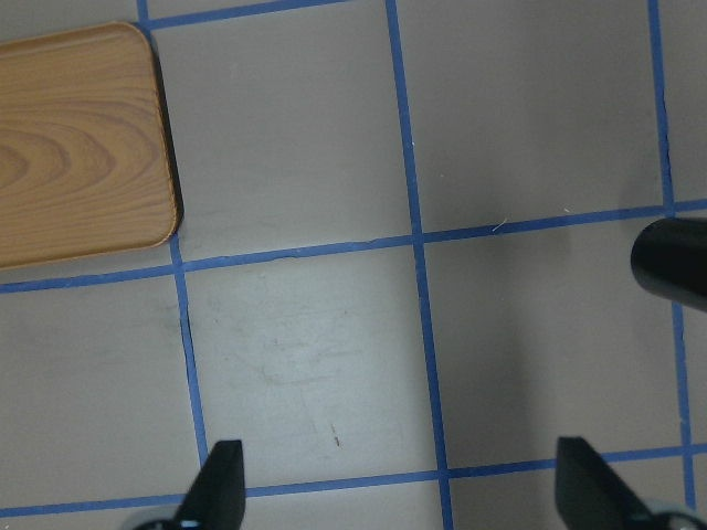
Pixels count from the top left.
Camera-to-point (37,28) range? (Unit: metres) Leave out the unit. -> 0.504
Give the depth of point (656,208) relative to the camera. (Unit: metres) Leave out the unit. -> 0.489
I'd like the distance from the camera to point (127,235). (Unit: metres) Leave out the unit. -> 0.511
